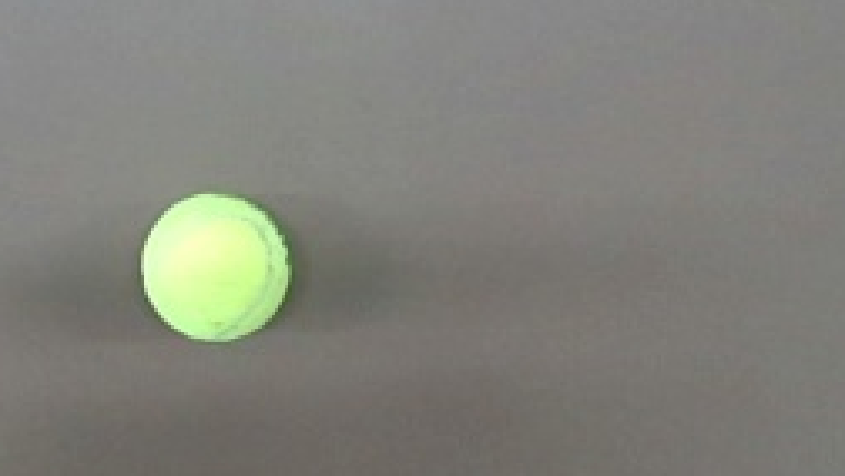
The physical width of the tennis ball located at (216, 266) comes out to 6.5 cm.
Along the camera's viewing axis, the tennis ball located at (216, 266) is 56.7 cm out.
